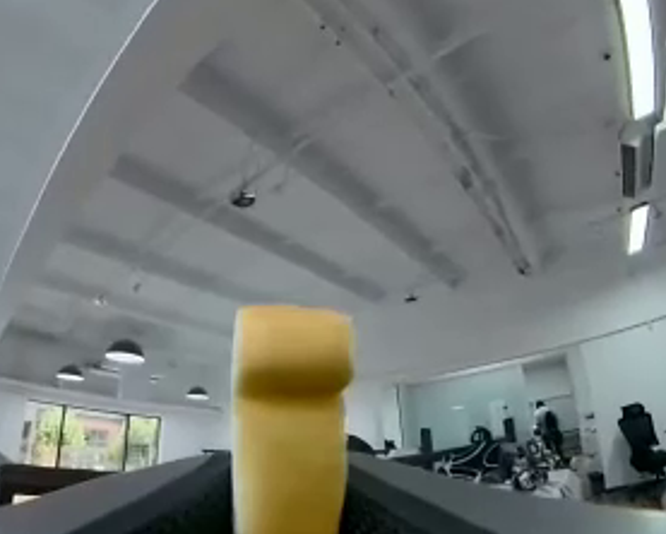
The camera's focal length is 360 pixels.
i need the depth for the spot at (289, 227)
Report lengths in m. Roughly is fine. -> ~4.6 meters
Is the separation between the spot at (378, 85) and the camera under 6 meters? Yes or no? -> yes
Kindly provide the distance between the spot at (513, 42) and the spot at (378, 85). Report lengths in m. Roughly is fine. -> ~1.1 meters
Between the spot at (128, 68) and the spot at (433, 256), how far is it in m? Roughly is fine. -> ~5.0 meters
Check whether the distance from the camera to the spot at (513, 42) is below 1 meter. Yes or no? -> no
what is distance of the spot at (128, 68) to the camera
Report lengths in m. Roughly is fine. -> ~0.9 meters
